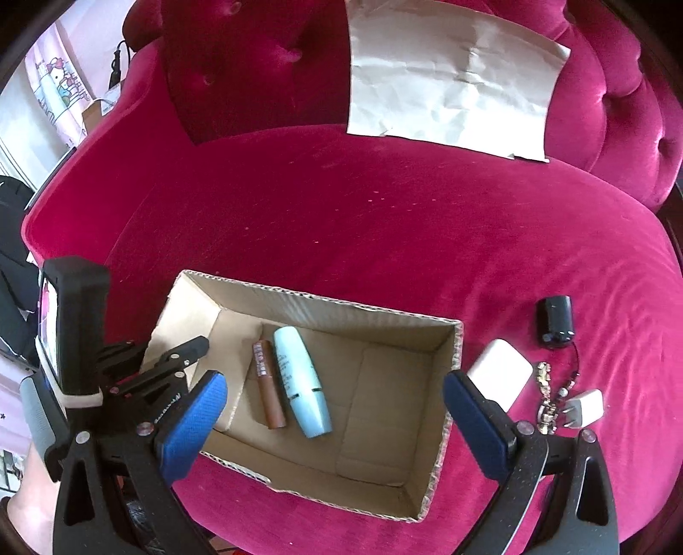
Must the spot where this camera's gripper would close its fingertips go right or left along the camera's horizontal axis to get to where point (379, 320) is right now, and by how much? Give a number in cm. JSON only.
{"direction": "right", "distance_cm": 2.4}

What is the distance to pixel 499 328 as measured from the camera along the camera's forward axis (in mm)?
194

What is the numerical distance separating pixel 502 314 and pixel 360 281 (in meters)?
0.132

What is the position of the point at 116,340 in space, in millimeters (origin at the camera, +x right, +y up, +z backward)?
(-292, -60, -250)

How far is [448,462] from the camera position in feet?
0.522

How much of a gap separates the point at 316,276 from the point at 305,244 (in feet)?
0.129

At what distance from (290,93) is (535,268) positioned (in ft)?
1.425

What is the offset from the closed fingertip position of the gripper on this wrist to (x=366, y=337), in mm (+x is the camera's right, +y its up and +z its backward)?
(20, 5, -67)

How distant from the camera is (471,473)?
0.494 feet

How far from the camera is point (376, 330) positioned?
17.6cm

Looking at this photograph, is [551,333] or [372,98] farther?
[372,98]

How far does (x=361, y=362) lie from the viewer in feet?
0.651

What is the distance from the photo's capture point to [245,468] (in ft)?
0.379

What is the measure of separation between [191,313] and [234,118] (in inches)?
16.15

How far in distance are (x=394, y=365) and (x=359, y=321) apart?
0.053 metres

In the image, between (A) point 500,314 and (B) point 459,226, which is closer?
(A) point 500,314

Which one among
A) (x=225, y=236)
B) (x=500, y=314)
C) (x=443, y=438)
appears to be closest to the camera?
(x=443, y=438)

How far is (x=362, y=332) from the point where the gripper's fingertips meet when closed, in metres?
0.061

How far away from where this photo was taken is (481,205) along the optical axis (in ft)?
0.803

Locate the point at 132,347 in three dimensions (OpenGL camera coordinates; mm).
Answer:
(-172, -44, -167)

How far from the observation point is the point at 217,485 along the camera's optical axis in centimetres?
17.0

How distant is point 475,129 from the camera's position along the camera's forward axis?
279 millimetres

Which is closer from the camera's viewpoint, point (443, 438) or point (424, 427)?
point (443, 438)

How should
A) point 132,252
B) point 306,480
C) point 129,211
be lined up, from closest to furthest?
point 306,480 → point 132,252 → point 129,211

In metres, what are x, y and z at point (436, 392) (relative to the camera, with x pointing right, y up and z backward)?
(0.063, -0.062, -0.153)

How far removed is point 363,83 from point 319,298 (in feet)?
1.099

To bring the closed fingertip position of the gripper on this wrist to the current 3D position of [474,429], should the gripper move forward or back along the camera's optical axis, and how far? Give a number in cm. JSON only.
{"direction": "back", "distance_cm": 5.3}
